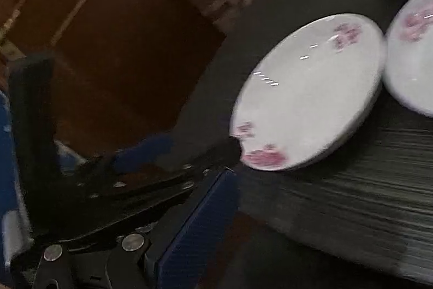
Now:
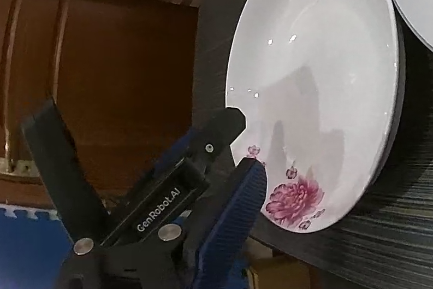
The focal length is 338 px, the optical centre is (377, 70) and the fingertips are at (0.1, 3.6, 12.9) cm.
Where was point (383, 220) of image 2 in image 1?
[320, 186]
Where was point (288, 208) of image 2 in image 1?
[261, 161]
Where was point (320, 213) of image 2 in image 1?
[282, 166]
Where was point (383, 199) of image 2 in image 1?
[327, 174]
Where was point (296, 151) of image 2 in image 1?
[280, 133]
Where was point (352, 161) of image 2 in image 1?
[317, 145]
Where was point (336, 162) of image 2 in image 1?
[306, 145]
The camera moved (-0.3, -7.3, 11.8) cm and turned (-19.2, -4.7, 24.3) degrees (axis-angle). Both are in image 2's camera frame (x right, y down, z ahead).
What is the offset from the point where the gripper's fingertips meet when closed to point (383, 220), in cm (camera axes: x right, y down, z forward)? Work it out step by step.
Match in image 1: (320, 186)
Lens distortion: noticeable, but triangulation still works here
Without the rotation = (320, 186) rotated by (19.2, 4.7, -24.3) degrees = (376, 78)
Shift in y = 78 - 220 = -142 px
Pixels from centre = 78 - 70 = 8 px
Depth = (focal length * move down - pixels from centre * move ahead) / shift = (338 * (-7.3) - 8 * 11.8) / (-142) = (-2467.4 - 94.4) / (-142) = -2561.8 / (-142) = 18.0 cm
Right of the camera: about 0.4 cm
Down from the camera: about 8.6 cm
From the fingertips = (right, down, depth) - fingertips = (0.4, 8.6, 18.0) - (0.1, 3.6, 12.9) = (0.3, 5.0, 5.1) cm
Is that point where the fingertips would close? no
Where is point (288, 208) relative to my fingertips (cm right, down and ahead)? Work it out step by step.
Match in image 1: (261, 161)
Lens distortion: noticeable, but triangulation still works here
Without the rotation = (261, 161) rotated by (19.2, 4.7, -24.3) degrees = (317, 79)
Shift in y = 79 - 208 = -129 px
Pixels from centre = 79 - 70 = 9 px
Depth = (focal length * move down - pixels from centre * move ahead) / shift = (338 * (-7.3) - 9 * 11.8) / (-129) = (-2467.4 - 106.2) / (-129) = -2573.6 / (-129) = 20.0 cm
Right of the camera: about -5.8 cm
Down from the camera: about 8.9 cm
From the fingertips = (right, down, depth) - fingertips = (-5.8, 8.9, 20.0) - (0.1, 3.6, 12.9) = (-5.9, 5.3, 7.1) cm
Is that point where the fingertips would close? no
